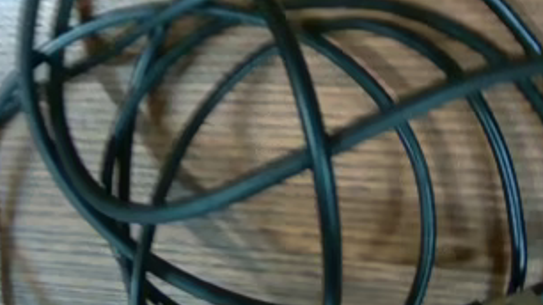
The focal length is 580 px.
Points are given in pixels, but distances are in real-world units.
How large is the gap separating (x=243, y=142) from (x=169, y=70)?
0.026 metres

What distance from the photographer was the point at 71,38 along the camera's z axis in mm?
144

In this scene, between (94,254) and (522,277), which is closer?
(522,277)

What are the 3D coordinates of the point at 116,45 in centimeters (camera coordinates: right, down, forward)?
(-3.9, -2.7, 14.4)

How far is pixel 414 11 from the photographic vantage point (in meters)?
0.129

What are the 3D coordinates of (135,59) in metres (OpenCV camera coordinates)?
(-0.035, -0.024, 0.147)

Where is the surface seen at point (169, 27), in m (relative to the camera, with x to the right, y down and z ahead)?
(-0.025, -0.031, 0.141)

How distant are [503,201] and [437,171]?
1.8 centimetres

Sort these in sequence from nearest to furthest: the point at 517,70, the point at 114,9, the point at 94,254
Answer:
the point at 517,70, the point at 114,9, the point at 94,254

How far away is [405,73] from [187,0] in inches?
2.14

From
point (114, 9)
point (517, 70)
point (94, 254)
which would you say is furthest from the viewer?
point (94, 254)

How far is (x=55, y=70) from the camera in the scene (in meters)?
0.148

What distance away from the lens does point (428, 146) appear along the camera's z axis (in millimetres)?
140

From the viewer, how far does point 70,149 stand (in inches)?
5.82

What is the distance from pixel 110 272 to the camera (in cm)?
16.6

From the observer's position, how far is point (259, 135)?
0.147 metres

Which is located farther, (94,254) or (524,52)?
(94,254)

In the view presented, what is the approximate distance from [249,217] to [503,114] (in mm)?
69

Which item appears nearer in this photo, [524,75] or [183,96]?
[524,75]

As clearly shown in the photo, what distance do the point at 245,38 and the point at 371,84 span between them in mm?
33

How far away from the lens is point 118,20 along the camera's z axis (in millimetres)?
142

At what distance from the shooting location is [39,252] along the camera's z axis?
16.9 centimetres

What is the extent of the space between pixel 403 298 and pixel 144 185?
0.248 ft
